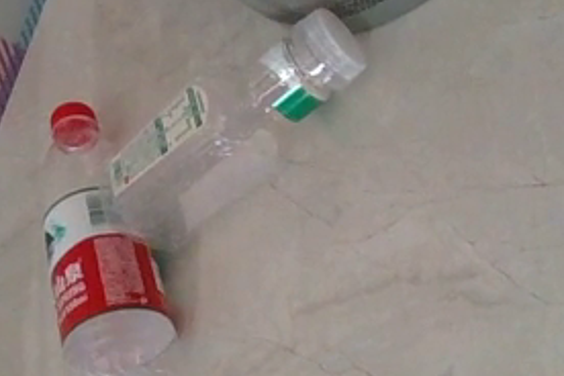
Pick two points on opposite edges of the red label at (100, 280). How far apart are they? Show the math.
Physical size ≈ 5.8 cm
Opposite edges: (54, 293), (154, 267)
Size in the image = √((154 − 54)² + (293 − 267)²) = 103 px
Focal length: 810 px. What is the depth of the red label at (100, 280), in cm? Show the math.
Depth = focal length × physical size / size in the image = 810 × 5.8 / 103 = 45.6 cm
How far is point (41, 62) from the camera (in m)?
0.705
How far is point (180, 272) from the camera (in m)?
0.485
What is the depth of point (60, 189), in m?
0.615
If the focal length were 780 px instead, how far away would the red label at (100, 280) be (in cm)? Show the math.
Depth = focal length × physical size / size in the image = 780 × 5.8 / 103 = 43.9 cm
